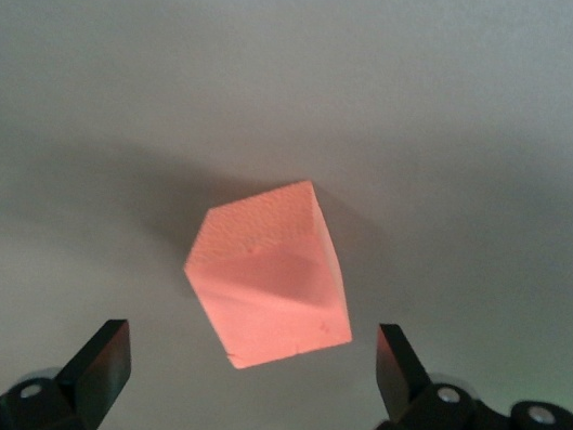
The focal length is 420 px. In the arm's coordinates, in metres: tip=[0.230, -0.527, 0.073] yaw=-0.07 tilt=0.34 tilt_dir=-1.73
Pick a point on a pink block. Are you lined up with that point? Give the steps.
Pink block: at (263, 273)
Where the gripper would land: (258, 301)
Error right in the image ≈ 0.003 m
Error up in the image ≈ 0.015 m
Image right, in the arm's axes = (cos(yaw), sin(yaw)) = (cos(-0.07), sin(-0.07)) = (0.998, -0.070)
Image up, in the arm's axes = (-sin(yaw), cos(yaw)) = (0.070, 0.998)
Move = error right × image right + error up × image up = 0.003 × (0.998, -0.070) + 0.015 × (0.070, 0.998) = (0.004, 0.015) m
Goal = tip + move = (0.230, -0.527) + (0.004, 0.015) = (0.234, -0.512) m
Distance to move = √(0.004² + 0.015²) = 0.016 m
Lined up (within 0.02 m)? 0.016 < 0.02, so yes
